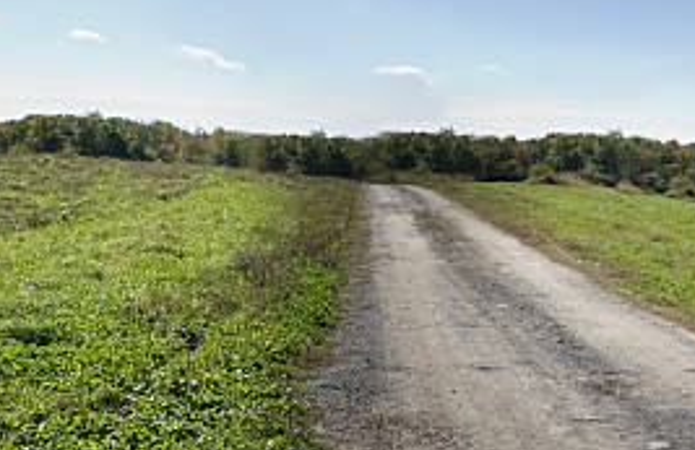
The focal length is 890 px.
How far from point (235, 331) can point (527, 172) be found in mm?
69987

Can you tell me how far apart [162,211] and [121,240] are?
8320 mm

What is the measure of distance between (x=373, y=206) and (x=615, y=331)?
25726mm

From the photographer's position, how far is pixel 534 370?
11912 mm

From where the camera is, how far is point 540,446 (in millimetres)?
8956

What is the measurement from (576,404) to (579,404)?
0.10 feet

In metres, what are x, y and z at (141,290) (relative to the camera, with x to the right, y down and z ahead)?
(-3.49, 1.10, 14.83)

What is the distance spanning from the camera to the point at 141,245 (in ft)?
65.8

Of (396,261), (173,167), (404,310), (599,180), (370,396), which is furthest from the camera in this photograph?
(599,180)

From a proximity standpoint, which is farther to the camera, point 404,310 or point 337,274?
point 337,274

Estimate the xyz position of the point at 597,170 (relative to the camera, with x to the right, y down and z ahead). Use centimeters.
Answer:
(2226, -501, 8194)

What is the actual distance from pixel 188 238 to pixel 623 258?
11197 mm

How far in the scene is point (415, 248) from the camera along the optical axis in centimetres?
2486

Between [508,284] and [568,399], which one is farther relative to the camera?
[508,284]

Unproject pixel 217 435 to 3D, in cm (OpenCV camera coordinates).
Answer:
(-123, 196, 830)

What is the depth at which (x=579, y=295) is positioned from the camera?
18.1 m

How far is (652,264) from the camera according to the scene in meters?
22.9

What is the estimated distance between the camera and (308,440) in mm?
8604

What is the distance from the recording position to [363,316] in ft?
49.3

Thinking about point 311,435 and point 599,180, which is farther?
point 599,180

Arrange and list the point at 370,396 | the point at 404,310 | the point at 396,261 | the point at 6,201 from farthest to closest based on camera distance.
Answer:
the point at 6,201, the point at 396,261, the point at 404,310, the point at 370,396

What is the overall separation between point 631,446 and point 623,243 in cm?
1927

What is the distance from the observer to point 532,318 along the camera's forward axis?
15.4m
